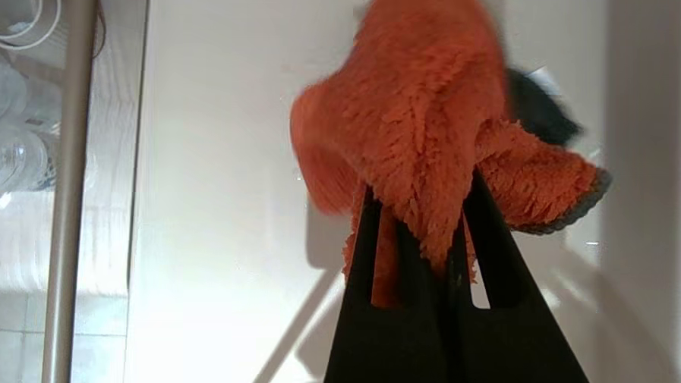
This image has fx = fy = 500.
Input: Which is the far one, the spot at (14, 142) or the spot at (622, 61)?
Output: spot at (14, 142)
